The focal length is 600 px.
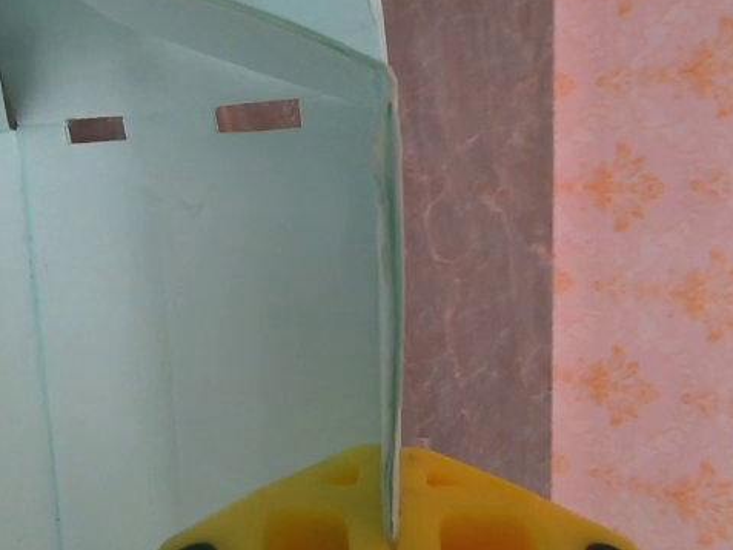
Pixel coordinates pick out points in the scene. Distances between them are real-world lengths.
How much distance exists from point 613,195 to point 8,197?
359 millimetres

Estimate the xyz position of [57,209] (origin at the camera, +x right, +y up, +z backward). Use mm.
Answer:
(-84, 18, -168)

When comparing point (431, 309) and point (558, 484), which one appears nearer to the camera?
point (431, 309)

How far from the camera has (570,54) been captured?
402 mm

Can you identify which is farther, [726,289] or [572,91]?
[572,91]

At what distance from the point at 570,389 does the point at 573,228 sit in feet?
0.40

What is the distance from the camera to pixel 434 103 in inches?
11.64

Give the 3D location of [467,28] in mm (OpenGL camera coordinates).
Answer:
(54, 131, -312)

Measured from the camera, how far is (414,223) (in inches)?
11.47

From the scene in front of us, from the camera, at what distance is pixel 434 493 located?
76 mm

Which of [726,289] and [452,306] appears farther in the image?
[726,289]

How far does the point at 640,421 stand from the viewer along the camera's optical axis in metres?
0.42

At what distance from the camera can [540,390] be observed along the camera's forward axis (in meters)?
0.41

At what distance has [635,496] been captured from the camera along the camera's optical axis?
0.43 metres

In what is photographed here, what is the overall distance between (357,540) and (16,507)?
144 millimetres

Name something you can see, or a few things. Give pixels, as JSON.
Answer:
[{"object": "box", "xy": [208, 318]}]

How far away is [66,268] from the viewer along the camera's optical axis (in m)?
0.17
